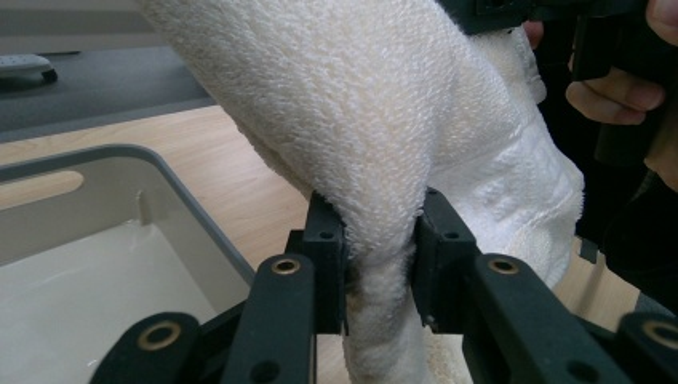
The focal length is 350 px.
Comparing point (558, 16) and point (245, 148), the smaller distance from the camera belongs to point (558, 16).
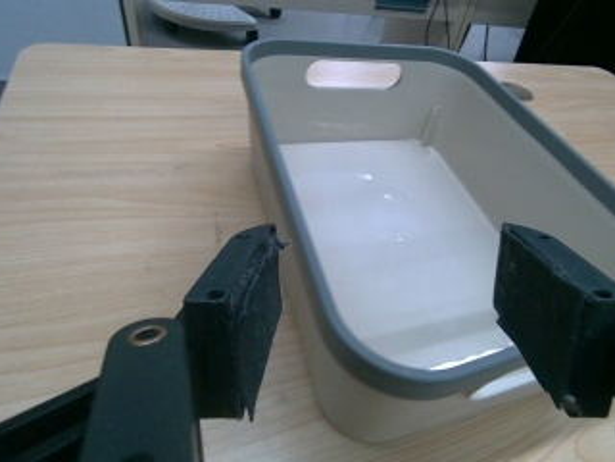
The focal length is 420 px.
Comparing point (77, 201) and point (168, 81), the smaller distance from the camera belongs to point (77, 201).
